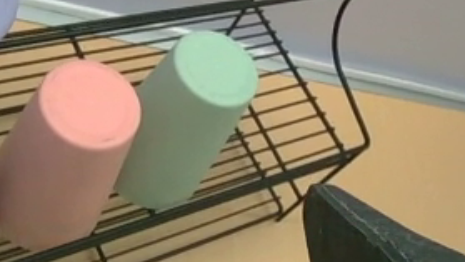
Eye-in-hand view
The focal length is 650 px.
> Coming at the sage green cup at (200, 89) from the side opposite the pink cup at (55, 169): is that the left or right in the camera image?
Right
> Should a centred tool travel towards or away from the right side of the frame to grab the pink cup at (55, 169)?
Away from
